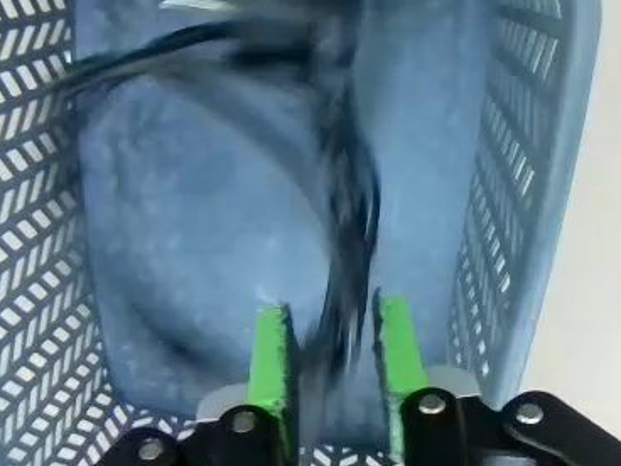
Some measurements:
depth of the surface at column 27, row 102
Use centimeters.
25.6 centimeters
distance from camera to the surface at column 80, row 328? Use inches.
13.2 inches
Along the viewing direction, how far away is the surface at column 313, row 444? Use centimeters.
36.6 centimeters
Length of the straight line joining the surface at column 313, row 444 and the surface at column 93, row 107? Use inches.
9.2 inches
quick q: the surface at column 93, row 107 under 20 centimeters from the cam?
nope
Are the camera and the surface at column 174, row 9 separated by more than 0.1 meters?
yep
